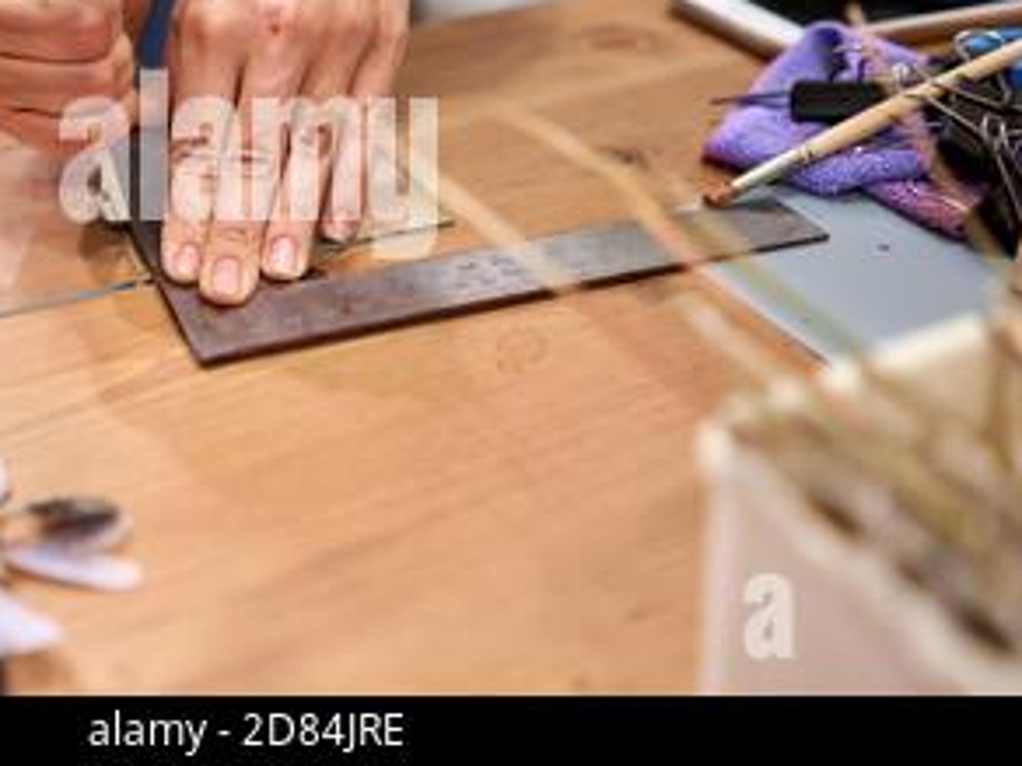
How far is the metal ruler from where the picture was taken? Measure in centimeters. Round it. Digits only. 83
Give me the range from the camera to the purple cloth. Measure in centimeters. Round it. Digits only. 87
